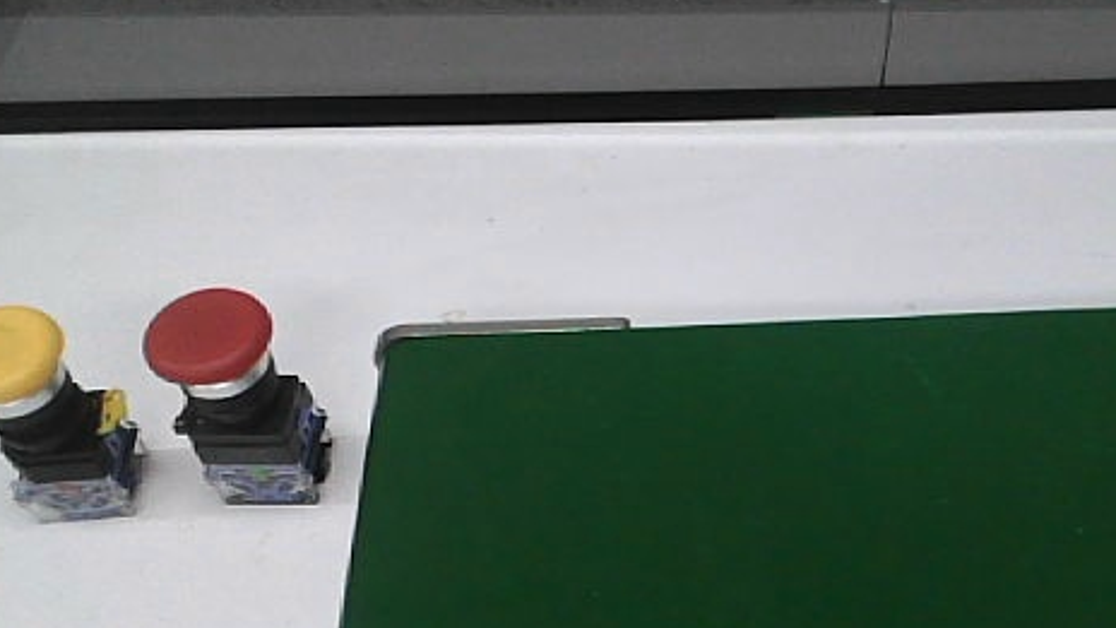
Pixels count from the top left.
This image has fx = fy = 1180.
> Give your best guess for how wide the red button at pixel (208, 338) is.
I'd put it at 1.5 in.
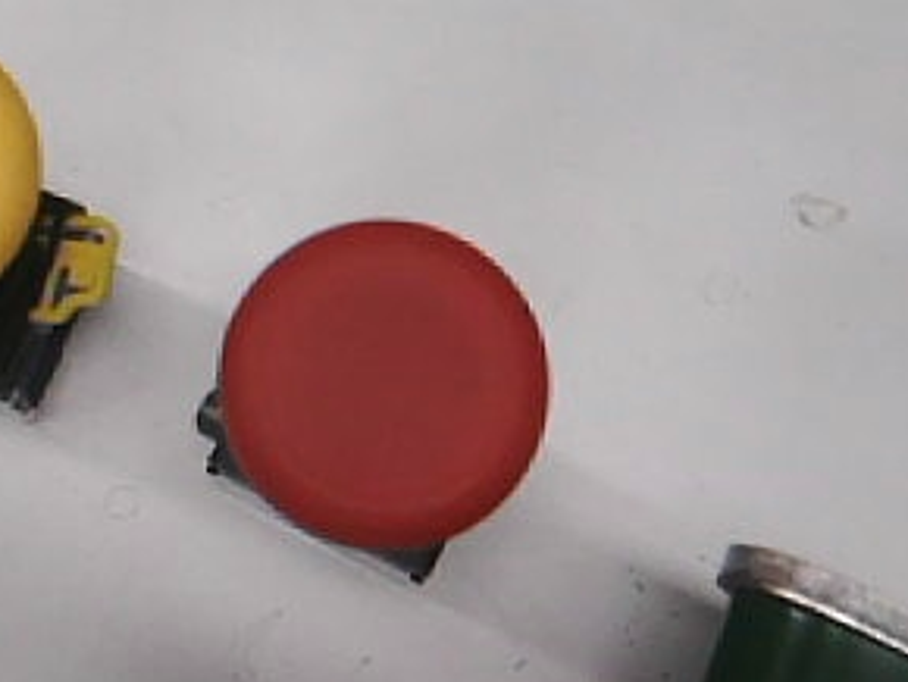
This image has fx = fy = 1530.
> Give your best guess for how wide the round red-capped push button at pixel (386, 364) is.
I'd put it at 1.5 in.
